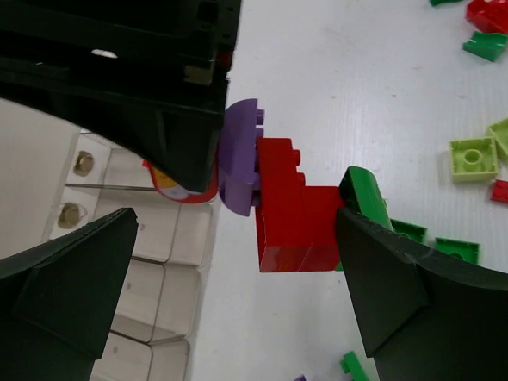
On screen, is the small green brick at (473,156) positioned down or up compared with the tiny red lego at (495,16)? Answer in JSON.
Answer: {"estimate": "down"}
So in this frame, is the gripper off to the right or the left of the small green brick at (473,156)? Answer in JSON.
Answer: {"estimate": "left"}
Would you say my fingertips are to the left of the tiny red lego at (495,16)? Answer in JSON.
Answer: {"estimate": true}
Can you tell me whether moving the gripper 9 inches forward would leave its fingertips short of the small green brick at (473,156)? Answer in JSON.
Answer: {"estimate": false}
